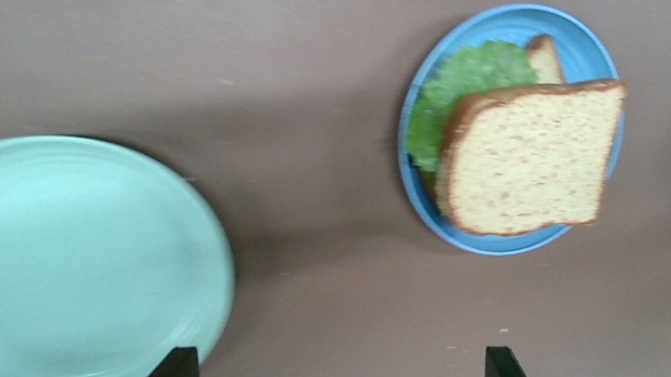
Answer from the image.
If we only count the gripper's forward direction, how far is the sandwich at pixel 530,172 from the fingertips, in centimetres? Something like 18.9 cm.
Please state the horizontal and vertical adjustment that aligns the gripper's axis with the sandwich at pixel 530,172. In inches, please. The gripper should go 4.8 in to the right and 1.8 in up.
